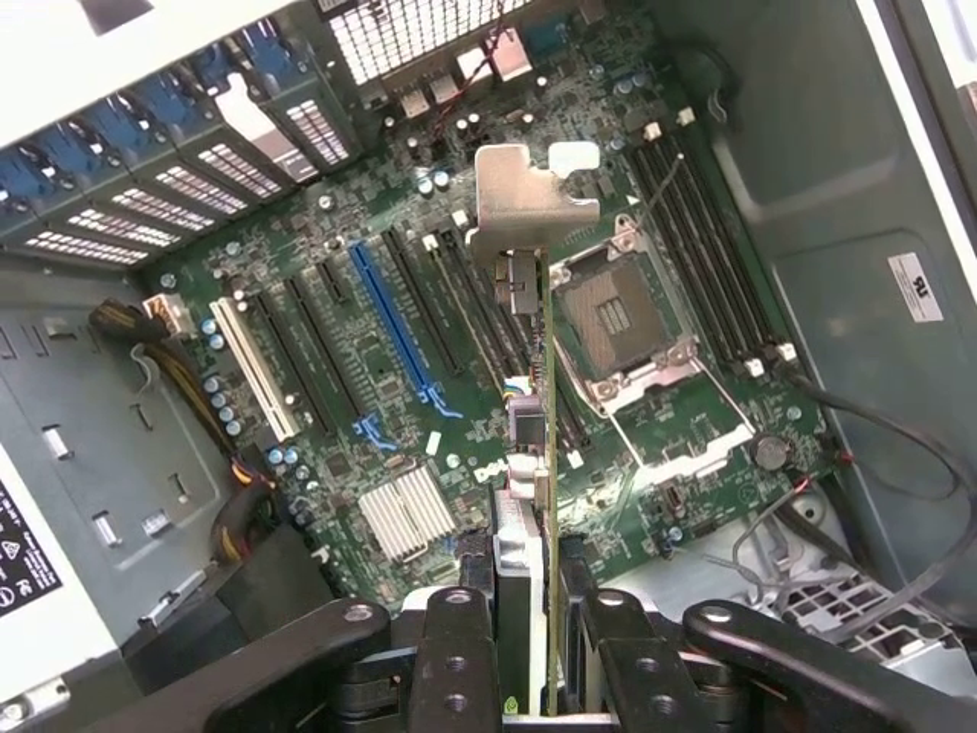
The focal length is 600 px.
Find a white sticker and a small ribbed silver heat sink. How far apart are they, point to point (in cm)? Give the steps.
White sticker: at (913, 286), depth ≈ 24.5 cm
Small ribbed silver heat sink: at (405, 512), depth ≈ 34.8 cm
Difference in the image plane ≈ 25.2 cm
Depth difference = 34.8 − 24.5 = 10.3 cm
Total distance = √(difference in the image plane² + depth difference²) = √(25.2² + 10.3²) = 27.2 cm
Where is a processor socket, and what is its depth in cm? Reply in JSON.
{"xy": [619, 329], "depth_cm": 34.7}
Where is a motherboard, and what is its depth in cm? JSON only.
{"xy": [382, 382], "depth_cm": 34.7}
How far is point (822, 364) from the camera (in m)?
0.339
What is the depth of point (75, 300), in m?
0.279
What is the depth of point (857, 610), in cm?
33.7
